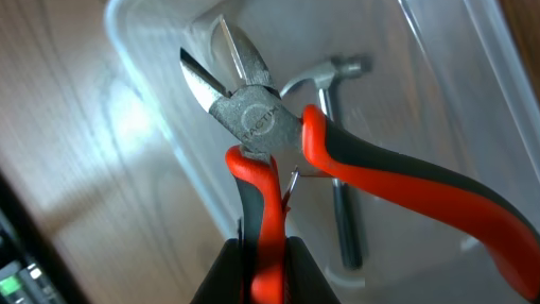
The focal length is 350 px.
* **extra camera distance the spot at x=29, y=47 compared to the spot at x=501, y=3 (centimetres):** 5
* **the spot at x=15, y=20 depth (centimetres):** 29
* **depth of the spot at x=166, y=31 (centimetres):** 28
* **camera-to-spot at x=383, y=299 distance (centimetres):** 33
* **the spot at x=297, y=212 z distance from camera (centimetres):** 32
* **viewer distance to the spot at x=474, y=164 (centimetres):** 29
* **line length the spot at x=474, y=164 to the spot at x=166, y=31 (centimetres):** 28
